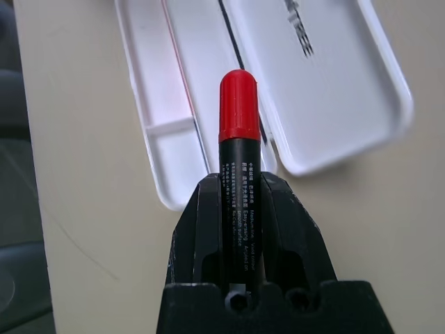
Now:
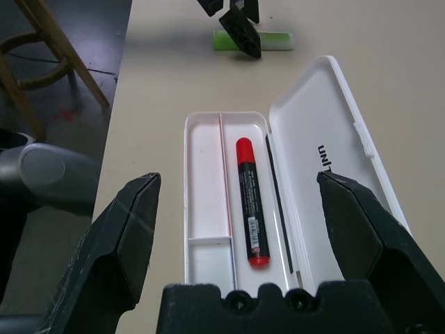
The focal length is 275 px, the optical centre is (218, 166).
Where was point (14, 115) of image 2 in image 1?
out of view
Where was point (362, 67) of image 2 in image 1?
out of view
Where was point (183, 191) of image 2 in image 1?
[130, 76]
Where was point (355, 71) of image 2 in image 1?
out of view
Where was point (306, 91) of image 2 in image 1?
out of view
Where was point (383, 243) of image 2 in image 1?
on the gripper
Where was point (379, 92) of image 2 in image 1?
out of view
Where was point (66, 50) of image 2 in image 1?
out of view
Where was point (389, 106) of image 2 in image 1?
out of view
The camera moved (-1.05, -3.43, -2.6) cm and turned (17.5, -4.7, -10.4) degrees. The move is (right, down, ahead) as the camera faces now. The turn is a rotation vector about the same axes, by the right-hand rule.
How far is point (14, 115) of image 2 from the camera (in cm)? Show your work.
Same point in image 1: out of view, so can't triangulate
Depth by eye ≈ 115.2 cm
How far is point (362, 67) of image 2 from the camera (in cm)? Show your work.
Same point in image 1: out of view, so can't triangulate
Depth by eye ≈ 36.9 cm
